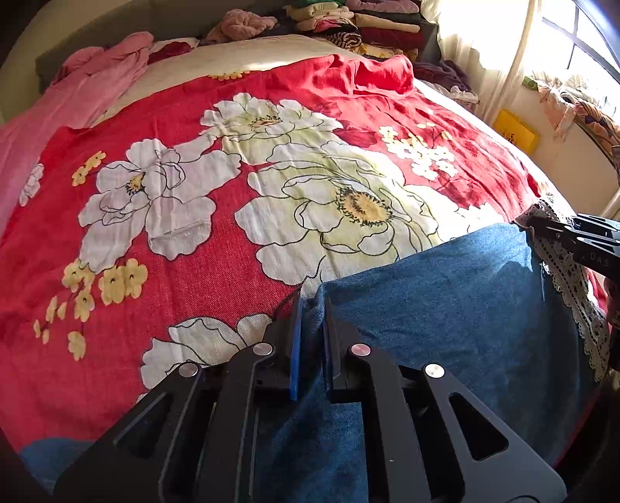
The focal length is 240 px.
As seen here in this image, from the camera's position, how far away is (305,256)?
0.14 m

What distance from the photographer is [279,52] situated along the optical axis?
24.92 inches

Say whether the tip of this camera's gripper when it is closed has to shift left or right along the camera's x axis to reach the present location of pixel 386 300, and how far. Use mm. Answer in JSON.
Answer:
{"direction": "right", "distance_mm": 41}

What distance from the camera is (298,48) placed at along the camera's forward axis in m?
0.70

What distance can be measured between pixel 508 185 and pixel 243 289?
293 mm

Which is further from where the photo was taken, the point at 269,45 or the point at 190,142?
the point at 269,45

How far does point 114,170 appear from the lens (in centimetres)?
17.0

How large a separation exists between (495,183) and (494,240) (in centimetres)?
10.7

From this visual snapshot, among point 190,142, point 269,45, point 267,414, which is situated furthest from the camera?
point 269,45

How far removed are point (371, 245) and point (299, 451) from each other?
12.8cm

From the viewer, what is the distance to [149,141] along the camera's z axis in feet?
0.65

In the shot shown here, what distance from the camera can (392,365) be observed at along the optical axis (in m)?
0.07

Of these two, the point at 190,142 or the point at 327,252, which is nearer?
the point at 327,252

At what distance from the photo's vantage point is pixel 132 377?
0.304 ft

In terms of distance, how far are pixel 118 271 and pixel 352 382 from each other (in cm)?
15.6

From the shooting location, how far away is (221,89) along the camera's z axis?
258 millimetres

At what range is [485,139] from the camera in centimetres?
25.3

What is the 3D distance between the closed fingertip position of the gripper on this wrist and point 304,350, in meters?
0.03

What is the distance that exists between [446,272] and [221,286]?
0.440 feet

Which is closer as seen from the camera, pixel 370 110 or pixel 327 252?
pixel 327 252

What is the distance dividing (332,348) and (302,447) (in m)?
0.06

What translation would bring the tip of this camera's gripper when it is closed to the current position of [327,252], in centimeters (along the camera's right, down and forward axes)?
(1.1, -3.2, 1.5)

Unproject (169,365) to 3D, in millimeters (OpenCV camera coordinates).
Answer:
(-75, 64, 100)

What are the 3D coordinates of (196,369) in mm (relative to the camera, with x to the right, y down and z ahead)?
(-37, 40, 65)

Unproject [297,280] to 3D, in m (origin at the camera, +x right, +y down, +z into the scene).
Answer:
(-0.007, 0.019, 0.133)

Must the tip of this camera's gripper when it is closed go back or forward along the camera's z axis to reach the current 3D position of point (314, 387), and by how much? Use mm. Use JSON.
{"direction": "back", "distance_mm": 33}

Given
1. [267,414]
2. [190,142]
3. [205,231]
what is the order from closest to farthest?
[267,414] → [205,231] → [190,142]
